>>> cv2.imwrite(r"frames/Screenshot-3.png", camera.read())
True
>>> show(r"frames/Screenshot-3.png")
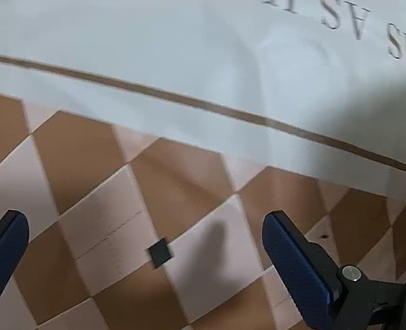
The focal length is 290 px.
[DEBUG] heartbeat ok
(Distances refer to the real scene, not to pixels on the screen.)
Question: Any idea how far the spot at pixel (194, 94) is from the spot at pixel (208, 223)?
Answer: 70 mm

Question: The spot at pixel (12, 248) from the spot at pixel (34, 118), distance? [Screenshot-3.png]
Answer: 87 mm

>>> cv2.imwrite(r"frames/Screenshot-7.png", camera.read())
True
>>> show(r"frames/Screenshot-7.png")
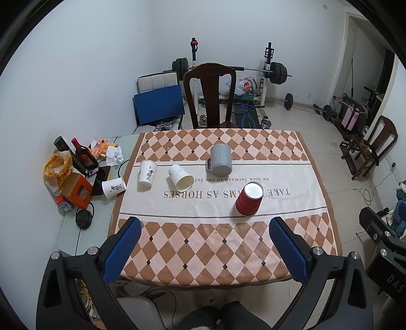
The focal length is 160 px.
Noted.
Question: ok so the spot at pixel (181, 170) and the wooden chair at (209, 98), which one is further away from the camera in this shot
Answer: the wooden chair at (209, 98)

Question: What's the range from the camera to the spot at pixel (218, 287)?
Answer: 389 mm

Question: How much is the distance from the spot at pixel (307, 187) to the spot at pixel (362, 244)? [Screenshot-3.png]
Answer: 62 mm

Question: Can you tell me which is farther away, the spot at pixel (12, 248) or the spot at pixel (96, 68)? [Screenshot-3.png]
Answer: the spot at pixel (96, 68)

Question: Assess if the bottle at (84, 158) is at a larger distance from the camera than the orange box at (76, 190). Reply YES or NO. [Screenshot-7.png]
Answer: YES

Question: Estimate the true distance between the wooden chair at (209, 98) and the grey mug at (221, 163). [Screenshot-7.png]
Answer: 808 mm

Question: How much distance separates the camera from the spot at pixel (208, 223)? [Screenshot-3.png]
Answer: 152 mm

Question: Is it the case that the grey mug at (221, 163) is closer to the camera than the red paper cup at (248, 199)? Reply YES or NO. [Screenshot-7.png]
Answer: NO

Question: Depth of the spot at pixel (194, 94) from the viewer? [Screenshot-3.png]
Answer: 150 mm

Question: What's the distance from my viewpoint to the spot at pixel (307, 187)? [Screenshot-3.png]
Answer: 158 mm

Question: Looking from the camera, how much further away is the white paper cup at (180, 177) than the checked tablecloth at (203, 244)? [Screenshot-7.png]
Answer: 69 mm

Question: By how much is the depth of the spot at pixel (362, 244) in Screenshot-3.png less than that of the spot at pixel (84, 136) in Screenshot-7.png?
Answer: 482 mm

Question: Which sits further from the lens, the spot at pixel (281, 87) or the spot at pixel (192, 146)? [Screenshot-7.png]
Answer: the spot at pixel (281, 87)

